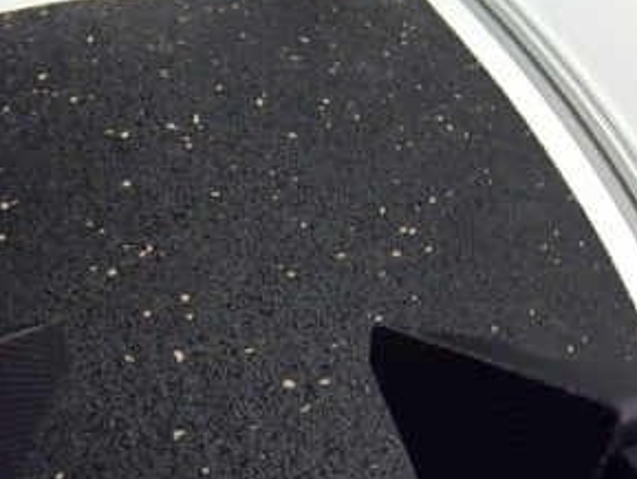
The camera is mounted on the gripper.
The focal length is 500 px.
Input: What's the as-the-crow-flies distance from the surface at <417, 365> to the surface at <98, 49>? No need to be exact.
Output: 35 cm
Input: Which is nearer to us in this shot, the surface at <166, 195> or the surface at <417, 365>?
Output: the surface at <417, 365>
Input: How far into the scene is the surface at <351, 109>, counting from the camera? No need to be exact.
Output: 37 cm
Input: Which of the surface at <364, 118> and the surface at <613, 204> is at the front, depth-wise?
Output: the surface at <364, 118>
Input: Depth ordering question: the surface at <98, 49> in front of the surface at <54, 259> relative to the camera? (Y/N)
Output: N
